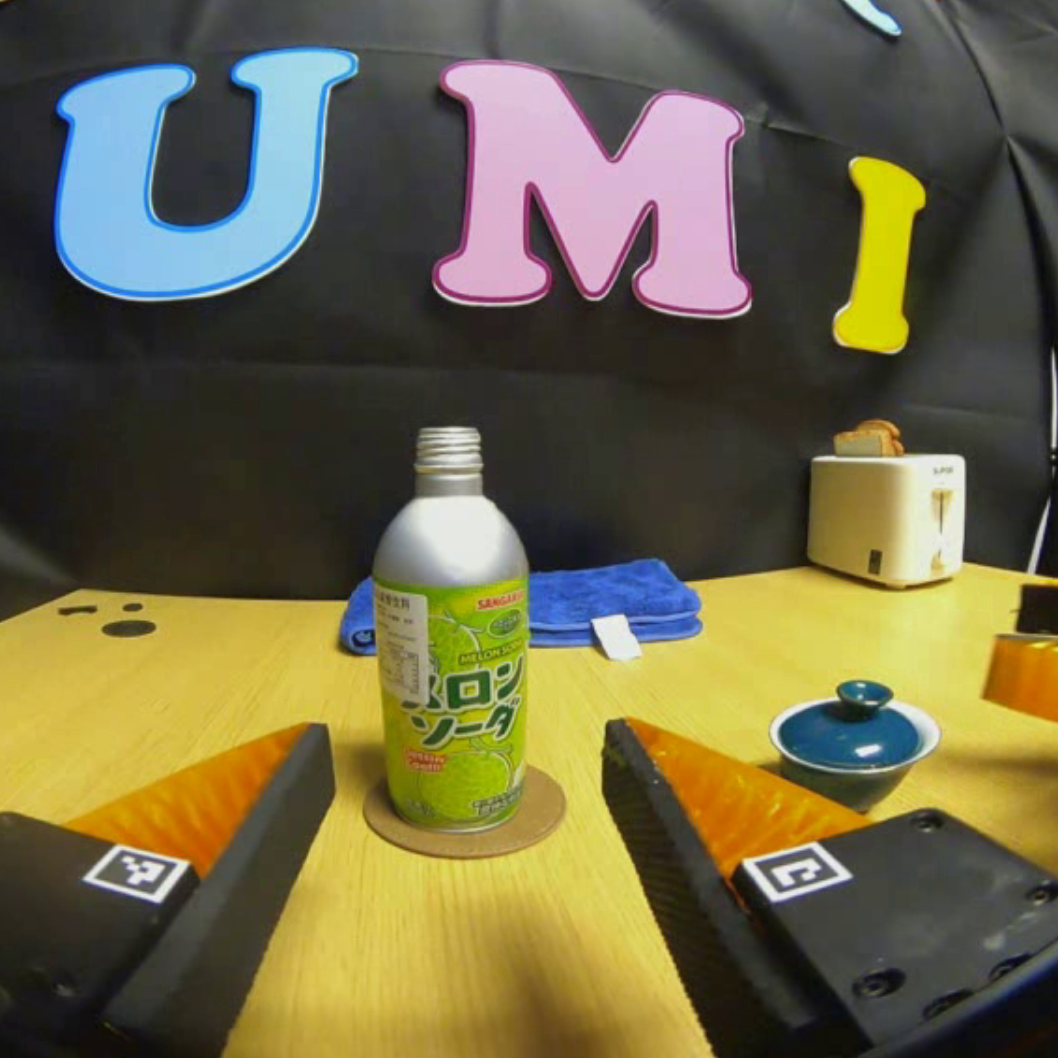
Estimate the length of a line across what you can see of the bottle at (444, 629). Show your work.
Physical size ~ 5.5 cm
Endpoints: (376, 629), (528, 629)
Size in the image = 528 - 376 = 152 px
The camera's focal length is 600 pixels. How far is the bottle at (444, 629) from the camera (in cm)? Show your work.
Distance from the camera = focal length * physical size / size in the image = 600 * 5.5 / 152 = 21.7 cm
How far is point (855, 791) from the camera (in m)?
0.164
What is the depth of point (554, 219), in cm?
48.6
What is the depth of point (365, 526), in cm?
52.2
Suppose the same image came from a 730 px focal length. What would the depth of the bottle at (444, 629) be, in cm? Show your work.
Distance from the camera = focal length * physical size / size in the image = 730 * 5.5 / 152 = 26.4 cm
